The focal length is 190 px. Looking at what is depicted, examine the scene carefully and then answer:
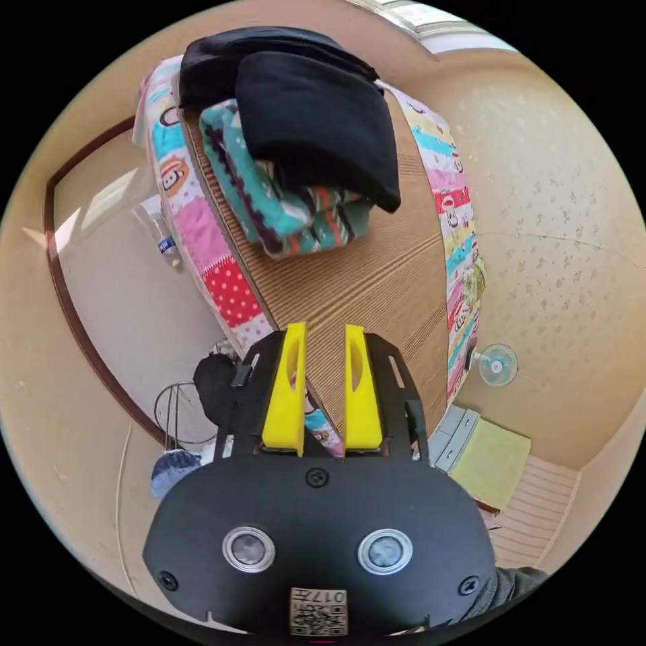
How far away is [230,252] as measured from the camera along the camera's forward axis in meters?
0.33

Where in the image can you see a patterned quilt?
[297, 215]
